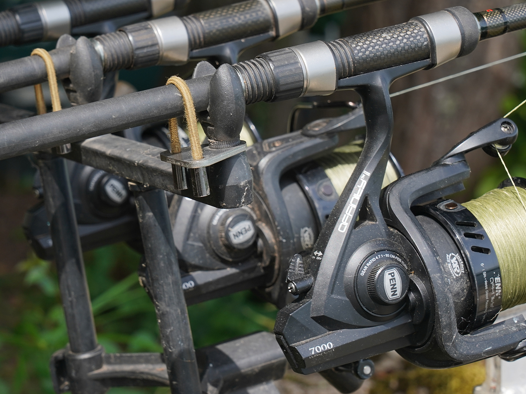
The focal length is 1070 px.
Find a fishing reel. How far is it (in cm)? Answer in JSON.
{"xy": [415, 261], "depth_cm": 56.9}
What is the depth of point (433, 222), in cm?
59.3
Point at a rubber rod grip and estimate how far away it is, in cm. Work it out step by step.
Position in the image: (227, 23)
Opposite edges: (188, 32), (271, 13)
Size in pixels = sqrt((271 - 188)^2 + (32 - 13)^2) = 85 px
Physical size: about 5.3 cm
Depth = focal length * physical size / size in pixels = 1070 * 5.3 / 85 = 66.7 cm
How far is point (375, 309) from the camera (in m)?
0.564
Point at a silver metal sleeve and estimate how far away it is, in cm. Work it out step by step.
Position in the image: (442, 36)
Opposite edges: (435, 12), (449, 61)
Size in pixels = sqrt((449 - 435)^2 + (61 - 12)^2) = 51 px
Physical size: about 2.6 cm
Depth = focal length * physical size / size in pixels = 1070 * 2.6 / 51 = 54.5 cm
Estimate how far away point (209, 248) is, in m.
0.656
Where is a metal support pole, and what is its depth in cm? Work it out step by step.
Position in the image: (67, 253)
Opposite edges: (49, 155), (85, 351)
Size in pixels = sqrt((85 - 49)^2 + (351 - 155)^2) = 199 px
Physical size: about 12.4 cm
Depth = focal length * physical size / size in pixels = 1070 * 12.4 / 199 = 66.7 cm
